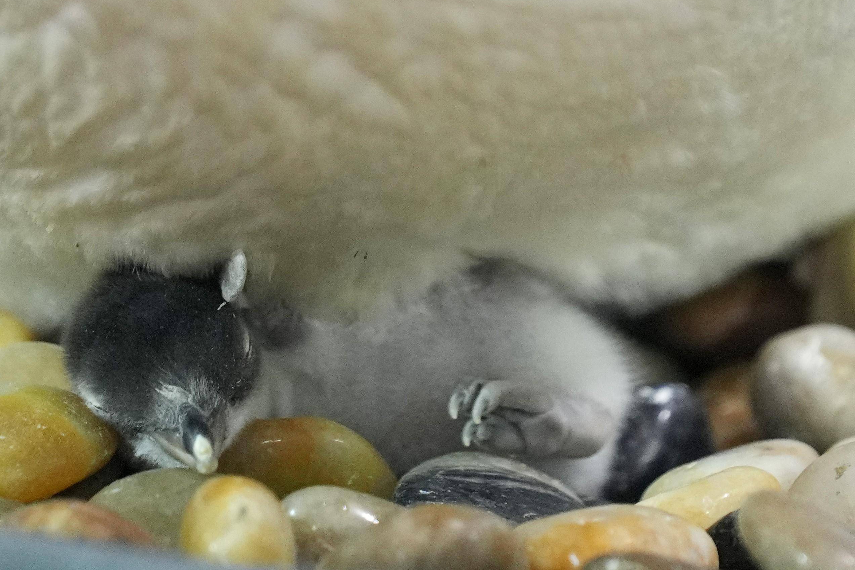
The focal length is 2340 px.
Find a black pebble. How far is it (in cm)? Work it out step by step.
Position in the image: (486, 487)
Endpoints: (401, 477), (585, 503)
Size in pixels = √((585 − 401)² + (503 − 477)²) = 186 px
Actual size ≈ 3.5 cm
Depth = focal length × actual size ÷ size in pixels = 2340 × 3.5 ÷ 186 = 44.0 cm
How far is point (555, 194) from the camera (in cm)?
47.7
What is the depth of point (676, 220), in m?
0.506
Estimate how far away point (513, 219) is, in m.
0.483
